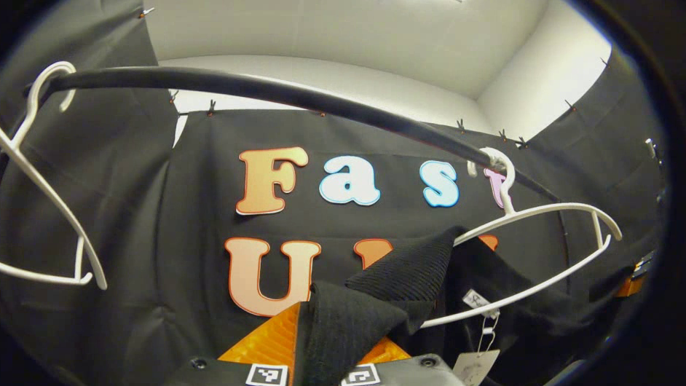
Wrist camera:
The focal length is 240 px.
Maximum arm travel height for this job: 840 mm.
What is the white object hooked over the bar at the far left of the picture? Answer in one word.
Hanger
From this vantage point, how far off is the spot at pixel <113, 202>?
~47.4 centimetres
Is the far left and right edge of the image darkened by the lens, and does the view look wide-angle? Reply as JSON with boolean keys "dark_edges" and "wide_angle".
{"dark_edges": true, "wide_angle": true}
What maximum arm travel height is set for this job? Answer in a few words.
840 mm
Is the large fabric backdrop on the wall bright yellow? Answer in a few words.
No, it is black.
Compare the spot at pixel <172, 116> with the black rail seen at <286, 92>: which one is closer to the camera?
the black rail seen at <286, 92>
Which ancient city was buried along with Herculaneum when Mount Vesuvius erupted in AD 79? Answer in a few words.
Pompeii
